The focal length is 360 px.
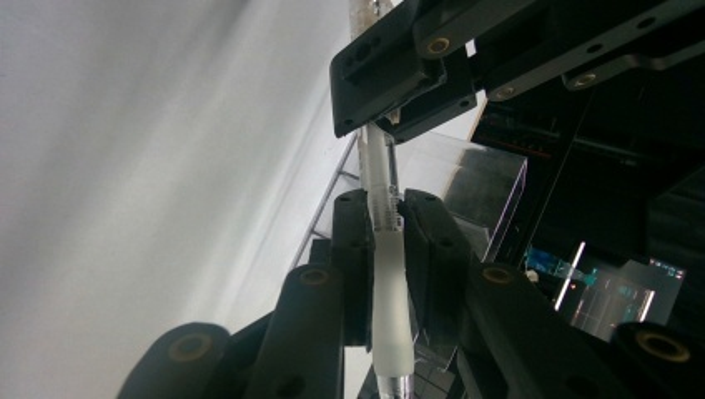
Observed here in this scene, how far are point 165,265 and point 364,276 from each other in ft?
0.356

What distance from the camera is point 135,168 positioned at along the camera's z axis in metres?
0.123

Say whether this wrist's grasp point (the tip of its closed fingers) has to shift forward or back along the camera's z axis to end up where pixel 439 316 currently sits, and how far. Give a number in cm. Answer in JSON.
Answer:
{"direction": "back", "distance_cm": 3.9}

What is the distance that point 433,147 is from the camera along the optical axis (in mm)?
207

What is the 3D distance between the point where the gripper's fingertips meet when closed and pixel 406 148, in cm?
10.9

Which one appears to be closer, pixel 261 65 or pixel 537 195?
pixel 261 65

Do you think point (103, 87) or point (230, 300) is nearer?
point (103, 87)

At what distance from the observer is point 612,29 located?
0.086 meters

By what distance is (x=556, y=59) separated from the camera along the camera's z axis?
95mm

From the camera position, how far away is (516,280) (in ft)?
0.218

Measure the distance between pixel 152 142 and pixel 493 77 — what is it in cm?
11.3

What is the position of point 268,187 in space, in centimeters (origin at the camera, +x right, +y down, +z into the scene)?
(-4.2, -0.6, 18.2)

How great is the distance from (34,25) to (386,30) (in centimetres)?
8.7

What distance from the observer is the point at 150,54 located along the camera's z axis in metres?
0.114

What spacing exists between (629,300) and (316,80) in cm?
138.2

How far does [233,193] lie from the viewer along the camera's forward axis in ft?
0.536

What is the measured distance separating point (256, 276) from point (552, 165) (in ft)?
3.354

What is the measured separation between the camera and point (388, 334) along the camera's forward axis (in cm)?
8.6

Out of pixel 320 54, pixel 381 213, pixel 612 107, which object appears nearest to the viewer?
pixel 381 213

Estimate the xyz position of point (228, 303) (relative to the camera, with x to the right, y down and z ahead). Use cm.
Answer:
(-6.4, 5.4, 18.7)

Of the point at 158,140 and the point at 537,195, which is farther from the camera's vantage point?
the point at 537,195

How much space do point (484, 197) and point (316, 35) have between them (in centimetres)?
11.6

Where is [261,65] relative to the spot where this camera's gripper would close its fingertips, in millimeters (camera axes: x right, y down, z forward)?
(-47, -63, 39)

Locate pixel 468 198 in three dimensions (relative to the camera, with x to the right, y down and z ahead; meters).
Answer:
(0.061, 0.000, 0.191)

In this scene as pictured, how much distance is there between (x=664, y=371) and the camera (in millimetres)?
52

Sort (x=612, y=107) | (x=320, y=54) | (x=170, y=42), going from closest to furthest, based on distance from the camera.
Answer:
1. (x=170, y=42)
2. (x=320, y=54)
3. (x=612, y=107)

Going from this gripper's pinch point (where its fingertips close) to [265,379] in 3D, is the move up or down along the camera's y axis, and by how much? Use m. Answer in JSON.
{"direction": "down", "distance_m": 0.017}
